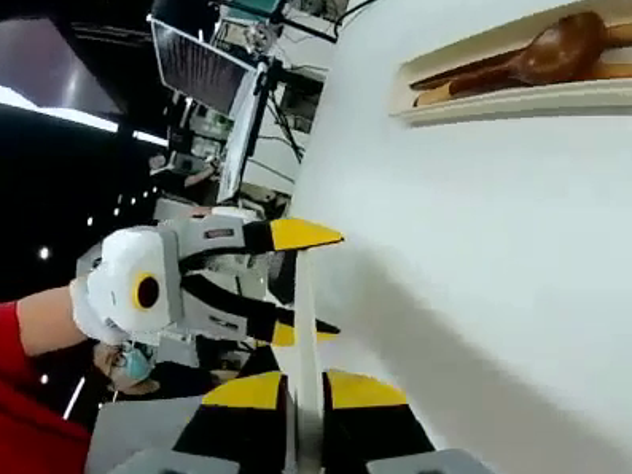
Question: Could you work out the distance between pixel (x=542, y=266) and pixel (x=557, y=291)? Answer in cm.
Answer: 2

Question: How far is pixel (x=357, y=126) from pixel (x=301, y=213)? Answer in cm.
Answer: 20

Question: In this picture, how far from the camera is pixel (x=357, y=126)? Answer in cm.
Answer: 42

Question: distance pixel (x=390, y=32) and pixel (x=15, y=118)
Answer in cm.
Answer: 360

